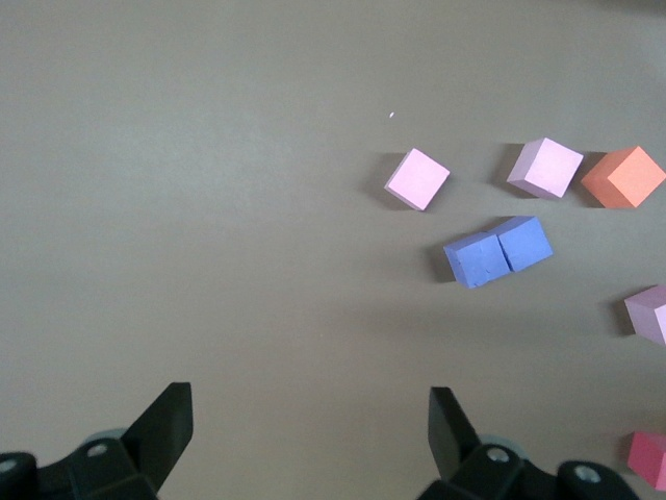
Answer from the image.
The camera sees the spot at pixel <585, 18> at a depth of 23in.
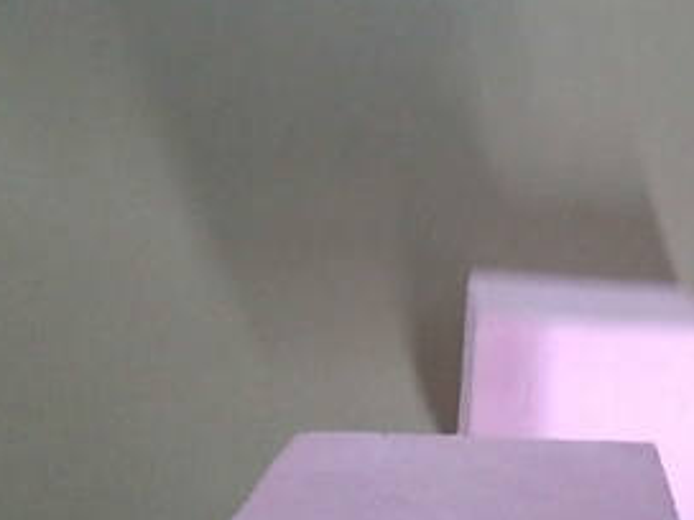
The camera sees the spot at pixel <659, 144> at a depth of 11in.
